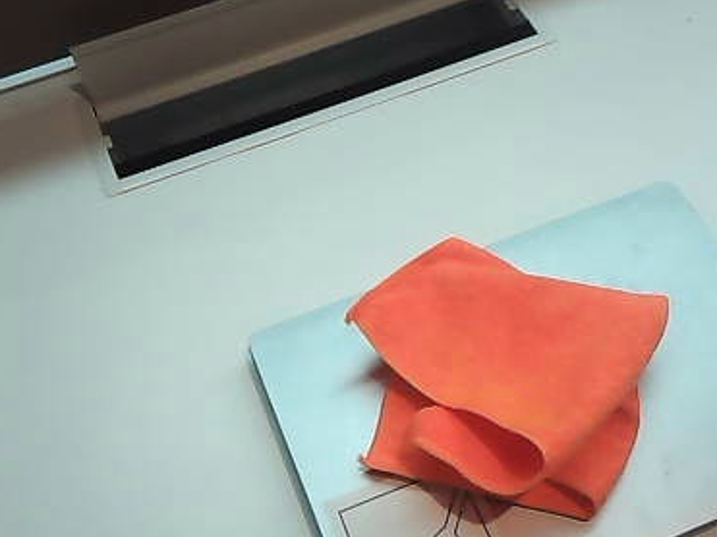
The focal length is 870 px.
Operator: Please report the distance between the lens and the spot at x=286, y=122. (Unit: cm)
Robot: 74.2 cm
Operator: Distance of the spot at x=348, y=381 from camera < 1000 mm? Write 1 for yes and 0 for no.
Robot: 1
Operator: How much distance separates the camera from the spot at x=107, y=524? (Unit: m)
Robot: 0.544 m
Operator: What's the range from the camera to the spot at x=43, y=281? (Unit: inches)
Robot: 26.0 in
